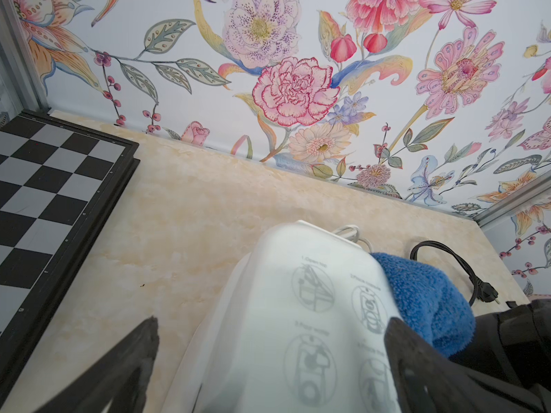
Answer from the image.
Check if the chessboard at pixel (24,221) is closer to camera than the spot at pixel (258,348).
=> no
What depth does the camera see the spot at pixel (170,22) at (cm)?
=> about 33.5 cm
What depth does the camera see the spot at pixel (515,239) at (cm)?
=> about 70.6 cm
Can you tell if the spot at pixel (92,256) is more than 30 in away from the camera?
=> no
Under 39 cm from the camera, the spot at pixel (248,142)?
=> no
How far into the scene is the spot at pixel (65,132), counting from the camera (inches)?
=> about 13.1 in
